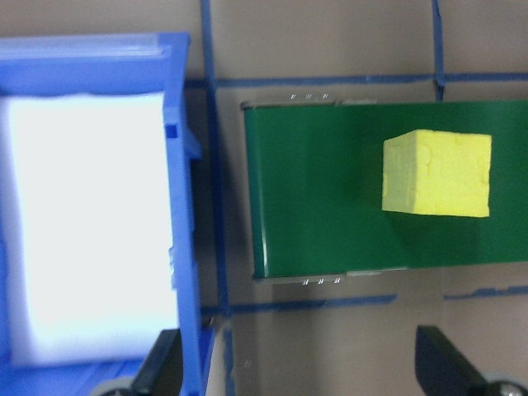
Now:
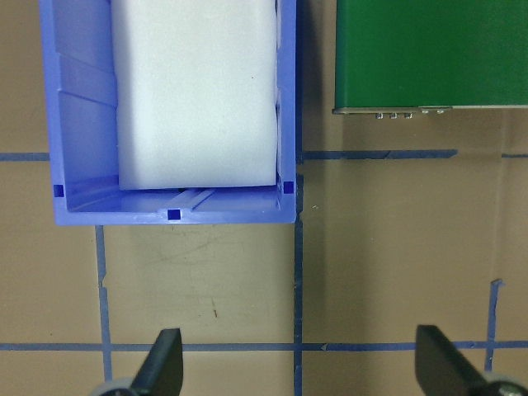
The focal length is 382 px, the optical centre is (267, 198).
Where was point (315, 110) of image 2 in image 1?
[241, 259]
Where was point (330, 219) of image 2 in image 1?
[265, 378]
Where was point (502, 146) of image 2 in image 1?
[443, 288]
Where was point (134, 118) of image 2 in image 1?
[29, 287]
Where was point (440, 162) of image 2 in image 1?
[380, 308]
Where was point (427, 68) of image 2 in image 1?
[352, 232]
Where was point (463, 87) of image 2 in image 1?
[391, 250]
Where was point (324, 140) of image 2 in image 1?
[253, 291]
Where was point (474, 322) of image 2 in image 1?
out of view
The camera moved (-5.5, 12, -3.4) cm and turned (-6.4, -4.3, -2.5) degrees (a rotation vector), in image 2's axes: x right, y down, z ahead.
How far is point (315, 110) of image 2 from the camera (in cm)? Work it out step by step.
In image 1: (241, 259)
Lens distortion: small
Corrected for the turn = (241, 259) rotated by (6.4, 4.3, 2.5) degrees = (268, 215)
Parallax in y = 215 − 110 = 105 px
Pixels from centre = 215 − 198 = 17 px
Depth = (focal length × move down − pixels from centre × move ahead) ÷ parallax = (382 × 12 − 17 × (-3.4)) ÷ 105 = (4584 − (-57.8)) ÷ 105 = 4641.8 ÷ 105 = 44.2 cm
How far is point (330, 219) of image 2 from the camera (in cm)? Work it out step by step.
In image 1: (265, 378)
Lens distortion: small
Corrected for the turn = (265, 378) rotated by (6.4, 4.3, 2.5) degrees = (287, 329)
Parallax in y = 329 − 219 = 110 px
Pixels from centre = 329 − 198 = 131 px
Depth = (focal length × move down − pixels from centre × move ahead) ÷ parallax = (382 × 12 − 131 × (-3.4)) ÷ 110 = (4584 − (-445.4)) ÷ 110 = 5029.4 ÷ 110 = 45.7 cm
